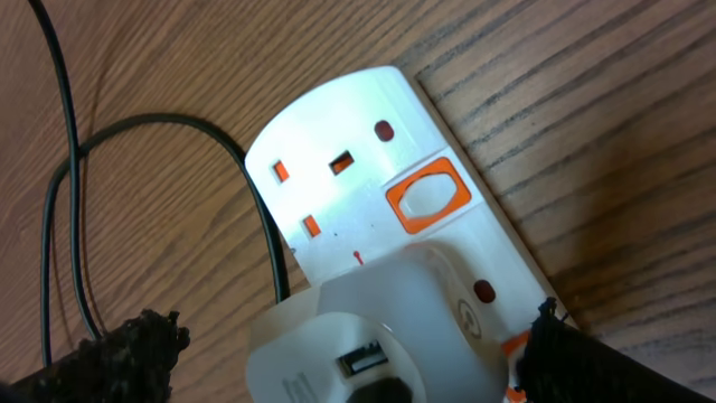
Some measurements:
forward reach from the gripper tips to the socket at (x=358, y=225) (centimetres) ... 3
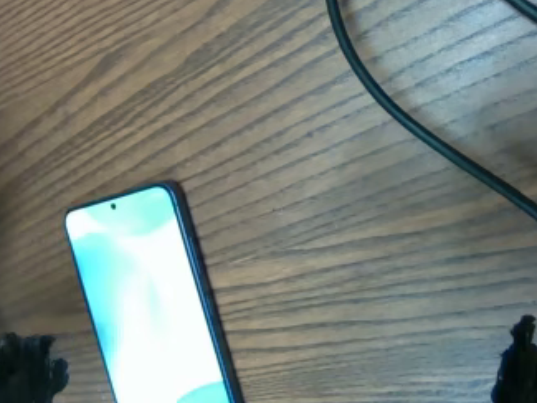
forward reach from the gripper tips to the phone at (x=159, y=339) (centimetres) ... 14
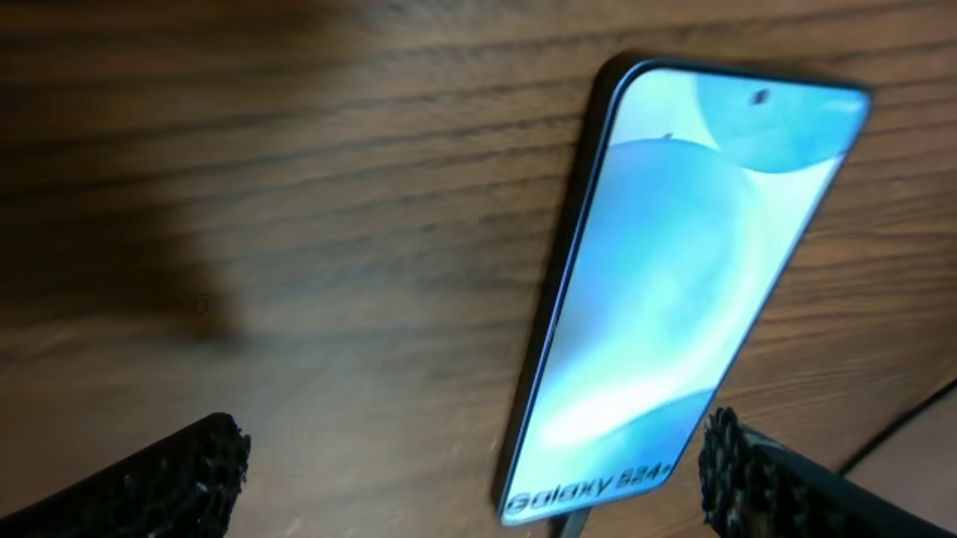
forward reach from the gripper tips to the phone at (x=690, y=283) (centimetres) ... 5
